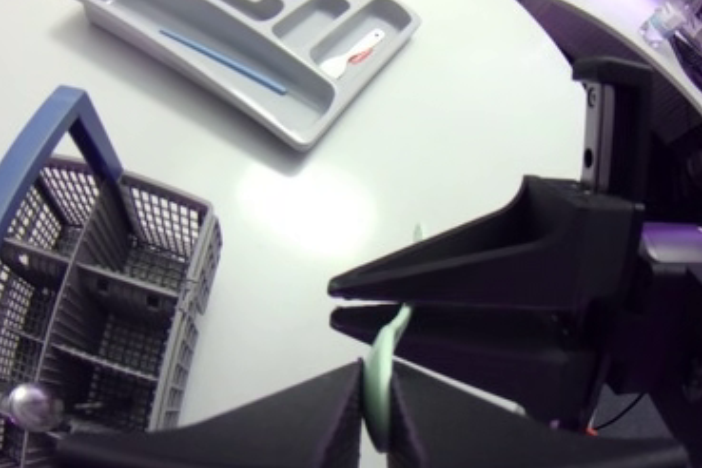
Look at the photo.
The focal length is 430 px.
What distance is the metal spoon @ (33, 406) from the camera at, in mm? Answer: Roughly 172 mm.
